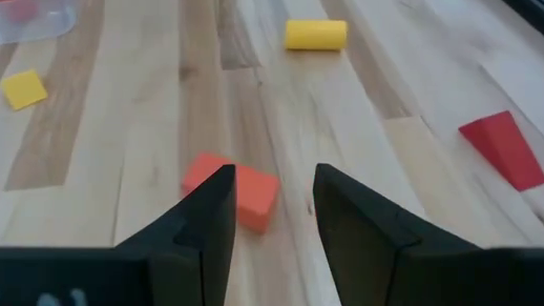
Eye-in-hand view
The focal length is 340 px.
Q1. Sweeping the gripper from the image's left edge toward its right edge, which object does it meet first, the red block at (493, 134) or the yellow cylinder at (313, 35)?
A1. the yellow cylinder

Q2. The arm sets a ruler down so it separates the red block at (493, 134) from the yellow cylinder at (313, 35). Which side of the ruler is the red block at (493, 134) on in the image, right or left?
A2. right

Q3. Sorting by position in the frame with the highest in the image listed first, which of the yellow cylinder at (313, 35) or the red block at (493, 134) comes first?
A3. the yellow cylinder

